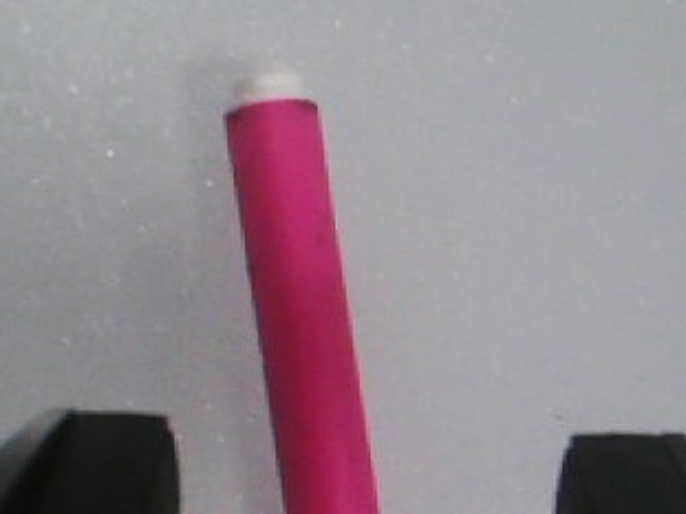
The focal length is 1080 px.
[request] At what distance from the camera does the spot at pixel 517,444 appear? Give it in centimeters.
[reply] Estimated at 19.0cm.
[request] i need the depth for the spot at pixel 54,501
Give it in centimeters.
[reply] Estimated at 10.0cm.
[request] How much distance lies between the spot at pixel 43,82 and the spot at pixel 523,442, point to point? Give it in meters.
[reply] 0.103m or so.
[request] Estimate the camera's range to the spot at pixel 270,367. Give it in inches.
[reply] It's about 6.9in away.
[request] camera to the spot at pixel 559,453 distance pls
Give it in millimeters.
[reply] About 191mm.
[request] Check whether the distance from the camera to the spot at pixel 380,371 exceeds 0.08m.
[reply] Yes.
